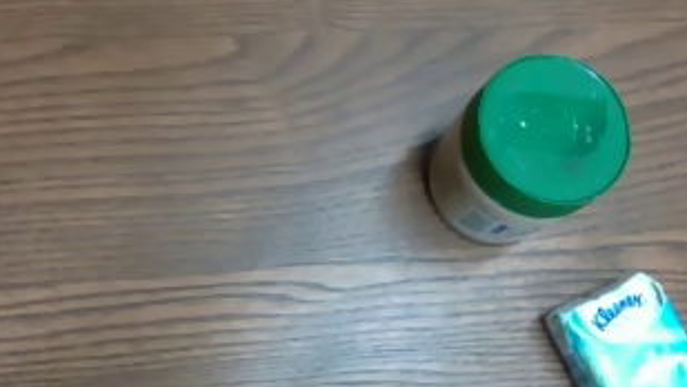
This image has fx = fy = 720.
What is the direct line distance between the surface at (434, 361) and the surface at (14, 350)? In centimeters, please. around 19.1 centimeters
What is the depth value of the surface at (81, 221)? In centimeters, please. around 34.1 centimeters
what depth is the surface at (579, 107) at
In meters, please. around 0.294 meters
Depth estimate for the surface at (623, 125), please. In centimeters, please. around 29.5 centimeters
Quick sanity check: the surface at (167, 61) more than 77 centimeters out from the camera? no
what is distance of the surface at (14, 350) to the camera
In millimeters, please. around 324 millimeters
